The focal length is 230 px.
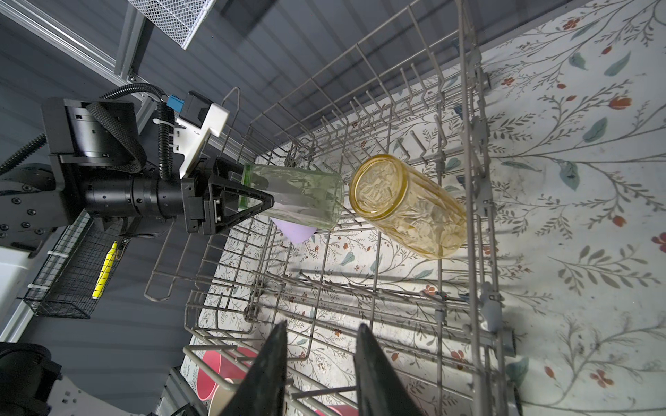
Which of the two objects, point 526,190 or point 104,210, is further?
point 526,190

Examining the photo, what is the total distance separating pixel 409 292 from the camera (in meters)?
0.302

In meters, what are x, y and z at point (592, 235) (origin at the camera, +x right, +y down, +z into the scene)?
(0.269, 0.029, 0.232)

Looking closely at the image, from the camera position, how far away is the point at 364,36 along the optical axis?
0.466 meters

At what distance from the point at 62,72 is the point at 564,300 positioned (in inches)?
43.53

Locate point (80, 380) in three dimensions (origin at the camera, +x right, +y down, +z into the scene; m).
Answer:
(-0.628, 0.428, 0.604)

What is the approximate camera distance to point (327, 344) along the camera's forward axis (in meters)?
0.355

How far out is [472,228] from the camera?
163 mm

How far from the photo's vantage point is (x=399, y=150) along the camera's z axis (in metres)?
0.442

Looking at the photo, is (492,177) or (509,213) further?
(492,177)

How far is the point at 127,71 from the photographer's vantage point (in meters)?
0.675

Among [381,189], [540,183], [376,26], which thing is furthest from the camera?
[376,26]

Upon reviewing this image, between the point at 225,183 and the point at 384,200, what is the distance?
18.1cm

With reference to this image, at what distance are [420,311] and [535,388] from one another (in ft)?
0.388

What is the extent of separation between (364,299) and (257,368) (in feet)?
1.088

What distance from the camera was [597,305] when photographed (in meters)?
0.212

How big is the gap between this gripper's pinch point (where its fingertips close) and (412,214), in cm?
14.5

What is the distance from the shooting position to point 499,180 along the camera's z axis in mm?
307

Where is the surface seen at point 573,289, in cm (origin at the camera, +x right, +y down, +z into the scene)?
(24.4, 7.7, 22.6)

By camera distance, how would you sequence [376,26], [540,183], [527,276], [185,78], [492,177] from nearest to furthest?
[527,276], [540,183], [492,177], [376,26], [185,78]

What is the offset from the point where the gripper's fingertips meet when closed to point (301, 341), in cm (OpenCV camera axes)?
(-3.9, 18.4, 33.0)

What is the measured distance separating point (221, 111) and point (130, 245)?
67.3cm

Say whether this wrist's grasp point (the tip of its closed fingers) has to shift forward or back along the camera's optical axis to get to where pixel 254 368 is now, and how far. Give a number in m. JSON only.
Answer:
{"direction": "back", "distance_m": 0.027}

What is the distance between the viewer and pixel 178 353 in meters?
0.763

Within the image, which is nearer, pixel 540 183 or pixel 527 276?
pixel 527 276

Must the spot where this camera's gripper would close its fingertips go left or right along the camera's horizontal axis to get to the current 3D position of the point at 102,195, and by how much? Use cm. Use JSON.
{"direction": "left", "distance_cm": 24.1}

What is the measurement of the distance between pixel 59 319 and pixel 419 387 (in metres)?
0.843
